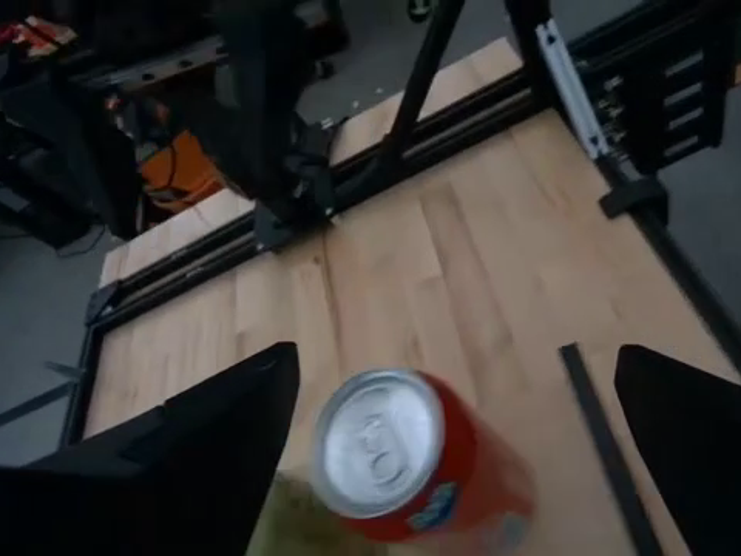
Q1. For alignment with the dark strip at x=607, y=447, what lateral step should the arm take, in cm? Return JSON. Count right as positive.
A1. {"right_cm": 8.0}

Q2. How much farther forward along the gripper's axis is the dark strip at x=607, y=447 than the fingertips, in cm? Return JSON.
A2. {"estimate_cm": 10.1}

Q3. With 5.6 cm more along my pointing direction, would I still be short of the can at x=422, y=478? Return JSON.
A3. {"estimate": false}

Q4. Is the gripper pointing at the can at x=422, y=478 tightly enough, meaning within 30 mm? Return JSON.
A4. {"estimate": false}

